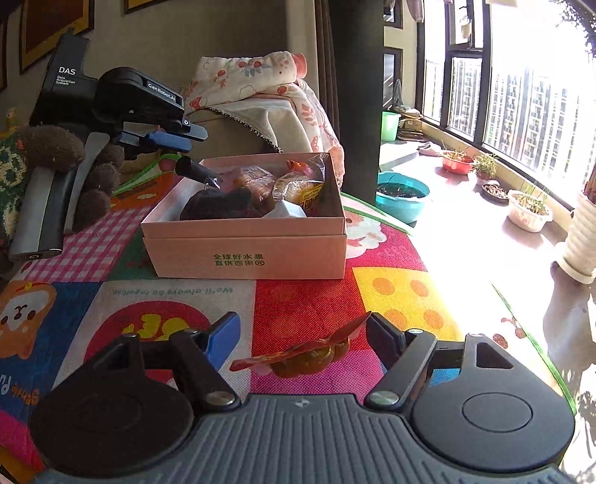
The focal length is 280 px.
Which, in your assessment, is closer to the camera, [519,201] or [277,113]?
[277,113]

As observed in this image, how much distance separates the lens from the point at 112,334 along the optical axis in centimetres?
21.1

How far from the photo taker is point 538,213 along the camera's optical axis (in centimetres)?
127.1

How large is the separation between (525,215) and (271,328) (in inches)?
68.71

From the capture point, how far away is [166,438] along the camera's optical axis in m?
0.04

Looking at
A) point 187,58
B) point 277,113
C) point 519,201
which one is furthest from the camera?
point 519,201

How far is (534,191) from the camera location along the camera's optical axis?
145.0cm

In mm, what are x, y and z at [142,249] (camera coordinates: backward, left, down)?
(-322, 209, -3)

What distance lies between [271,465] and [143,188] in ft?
1.86

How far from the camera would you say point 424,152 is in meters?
2.45

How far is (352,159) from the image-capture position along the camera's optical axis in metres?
1.09

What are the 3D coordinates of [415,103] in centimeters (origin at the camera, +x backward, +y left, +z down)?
(-310.6, -150.1, -196.9)

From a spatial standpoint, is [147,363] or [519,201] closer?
[147,363]

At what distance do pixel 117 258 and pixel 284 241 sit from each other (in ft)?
0.78

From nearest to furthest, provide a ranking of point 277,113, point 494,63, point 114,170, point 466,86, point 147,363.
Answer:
1. point 147,363
2. point 114,170
3. point 277,113
4. point 494,63
5. point 466,86

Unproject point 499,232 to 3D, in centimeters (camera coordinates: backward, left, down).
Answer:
(-131.8, -114.6, -11.1)

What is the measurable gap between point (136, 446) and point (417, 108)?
3.92 meters

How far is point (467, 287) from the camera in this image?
0.28 metres

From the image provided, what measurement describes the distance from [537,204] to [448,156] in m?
0.94

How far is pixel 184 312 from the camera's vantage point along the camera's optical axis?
0.777ft

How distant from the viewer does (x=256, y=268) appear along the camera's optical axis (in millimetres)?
261

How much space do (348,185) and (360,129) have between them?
25.6cm

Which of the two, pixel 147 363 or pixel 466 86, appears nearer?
pixel 147 363
